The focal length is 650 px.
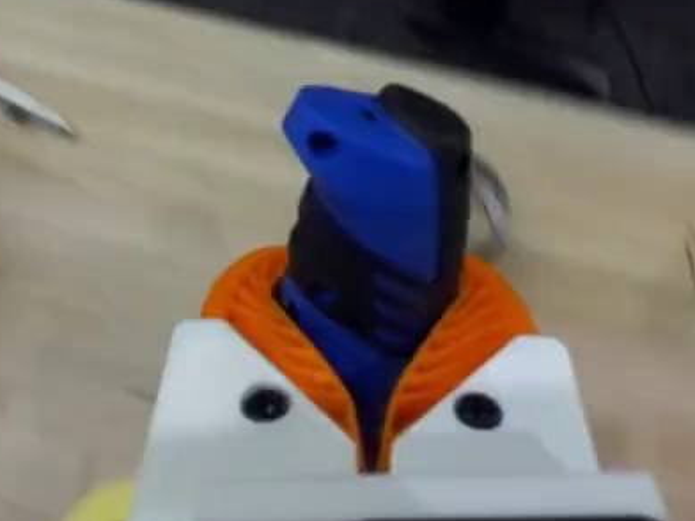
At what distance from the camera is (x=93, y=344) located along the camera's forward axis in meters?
0.488

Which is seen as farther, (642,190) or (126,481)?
(642,190)

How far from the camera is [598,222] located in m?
0.523

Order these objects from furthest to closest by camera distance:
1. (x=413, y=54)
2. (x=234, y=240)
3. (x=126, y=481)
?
(x=413, y=54), (x=234, y=240), (x=126, y=481)

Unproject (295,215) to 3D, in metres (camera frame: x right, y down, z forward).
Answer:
(-0.042, -0.037, 0.523)

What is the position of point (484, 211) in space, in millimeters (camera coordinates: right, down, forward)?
(101, -36, 475)

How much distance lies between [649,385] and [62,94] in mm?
528

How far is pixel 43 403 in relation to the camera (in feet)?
1.555

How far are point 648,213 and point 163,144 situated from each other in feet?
1.321

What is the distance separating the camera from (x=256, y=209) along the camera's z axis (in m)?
0.523

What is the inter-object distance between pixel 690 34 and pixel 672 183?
123.0cm

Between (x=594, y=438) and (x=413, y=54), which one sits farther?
(x=413, y=54)

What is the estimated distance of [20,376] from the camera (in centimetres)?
48.0

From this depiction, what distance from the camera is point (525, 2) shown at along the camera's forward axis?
5.064 feet

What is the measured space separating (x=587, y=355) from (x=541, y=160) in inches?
6.44

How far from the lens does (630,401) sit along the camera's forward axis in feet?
1.576

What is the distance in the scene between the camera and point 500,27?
4.932 feet
